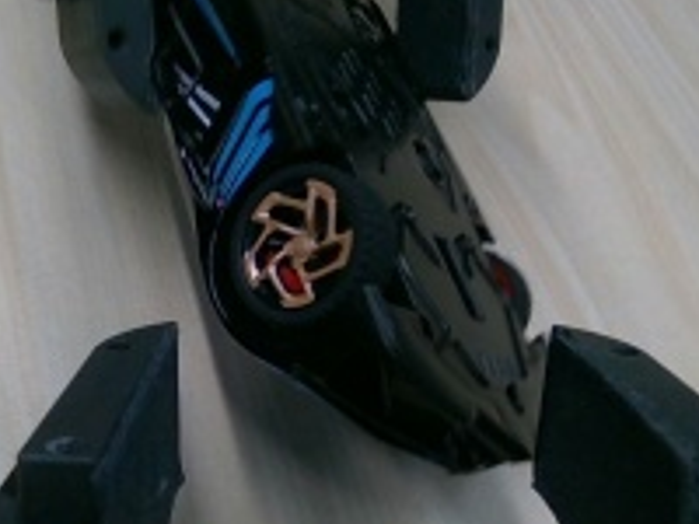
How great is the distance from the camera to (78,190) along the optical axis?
0.488 ft

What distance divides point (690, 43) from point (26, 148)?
225mm

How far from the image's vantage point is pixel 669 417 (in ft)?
0.245

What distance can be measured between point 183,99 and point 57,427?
0.208 feet

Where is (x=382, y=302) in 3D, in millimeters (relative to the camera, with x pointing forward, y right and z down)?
(104, 4, 6)

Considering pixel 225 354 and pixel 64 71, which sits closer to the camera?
pixel 225 354

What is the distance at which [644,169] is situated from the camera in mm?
222

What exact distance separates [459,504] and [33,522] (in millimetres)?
93

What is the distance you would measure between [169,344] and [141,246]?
0.060 m

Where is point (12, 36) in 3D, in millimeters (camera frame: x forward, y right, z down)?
(165, -74, -50)

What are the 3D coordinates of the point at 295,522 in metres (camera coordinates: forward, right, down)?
(0.126, -0.009, 0.044)

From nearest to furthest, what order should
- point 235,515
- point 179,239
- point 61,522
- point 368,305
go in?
point 61,522
point 368,305
point 235,515
point 179,239

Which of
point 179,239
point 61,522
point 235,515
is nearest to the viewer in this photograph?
point 61,522

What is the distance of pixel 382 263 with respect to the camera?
104mm

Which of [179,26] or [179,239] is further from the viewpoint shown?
[179,239]

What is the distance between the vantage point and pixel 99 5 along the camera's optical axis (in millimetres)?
111

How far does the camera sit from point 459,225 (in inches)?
5.55

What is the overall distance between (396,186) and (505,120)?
0.098 m

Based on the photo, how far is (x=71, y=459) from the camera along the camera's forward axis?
64 mm

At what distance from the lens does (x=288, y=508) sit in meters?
0.127

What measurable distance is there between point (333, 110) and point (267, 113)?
14 mm

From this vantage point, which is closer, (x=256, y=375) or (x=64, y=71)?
(x=256, y=375)

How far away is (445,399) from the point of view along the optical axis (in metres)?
0.111
